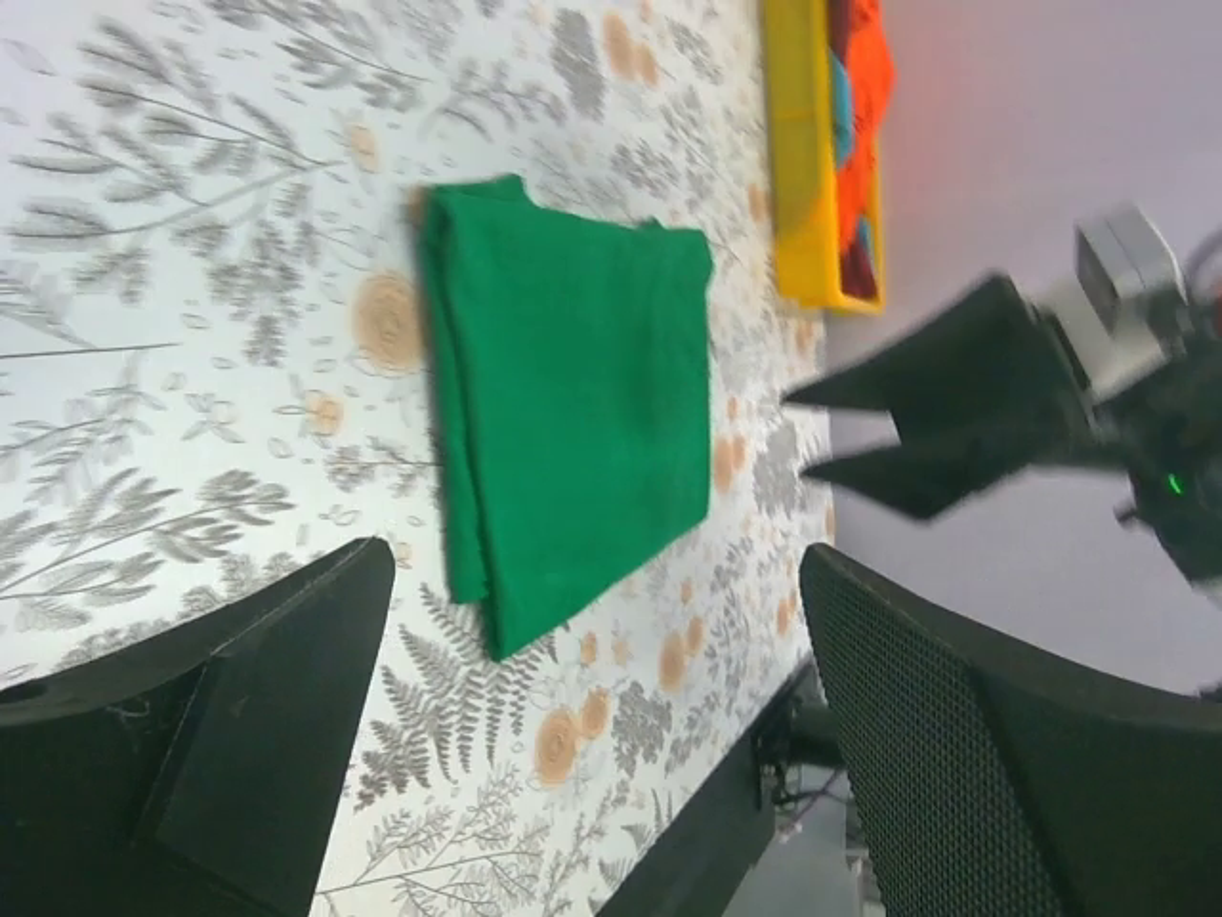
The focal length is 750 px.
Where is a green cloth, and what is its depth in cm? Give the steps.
Location: (569, 319)
Opposite edges: (561, 215), (596, 597)
Size in the image = √((596 − 561)² + (597 − 215)²) = 384 px
Real size ≈ 19.9 cm
Depth = focal length × real size ÷ size in the image = 750 × 19.9 ÷ 384 = 38.9 cm
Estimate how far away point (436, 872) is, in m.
0.319
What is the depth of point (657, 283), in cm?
45.0
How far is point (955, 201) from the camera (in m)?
0.867
